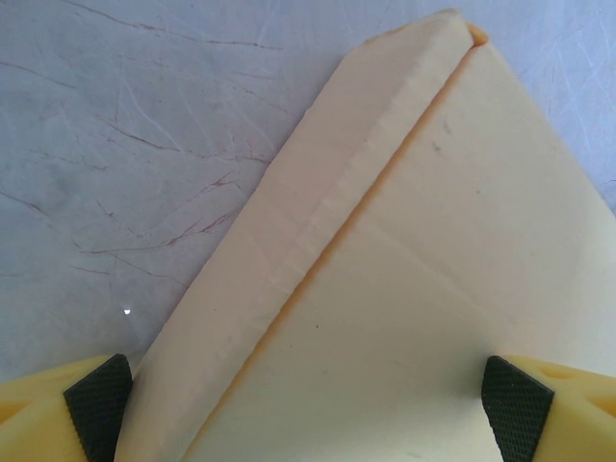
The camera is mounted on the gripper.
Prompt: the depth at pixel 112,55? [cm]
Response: 8

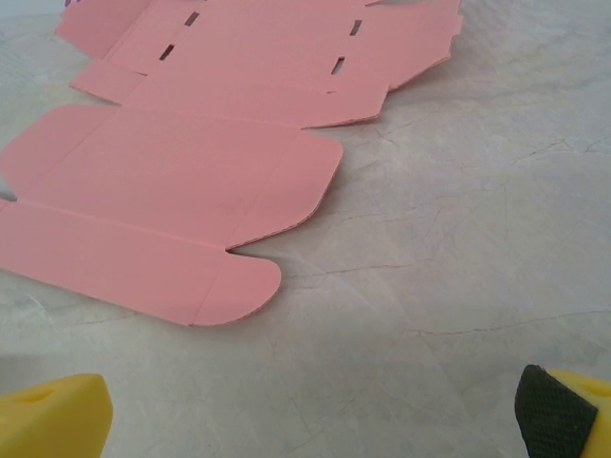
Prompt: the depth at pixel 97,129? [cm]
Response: 28

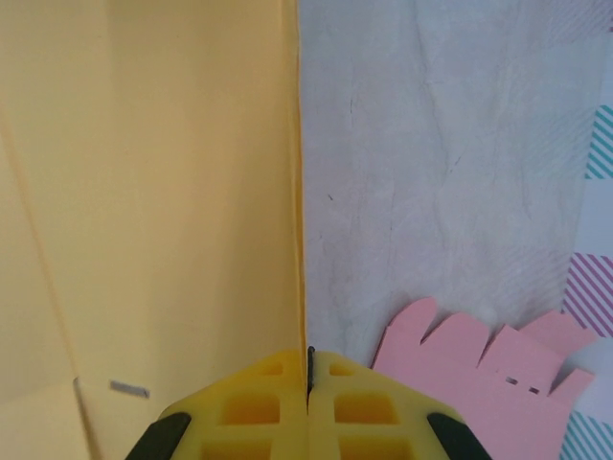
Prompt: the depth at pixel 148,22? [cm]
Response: 16

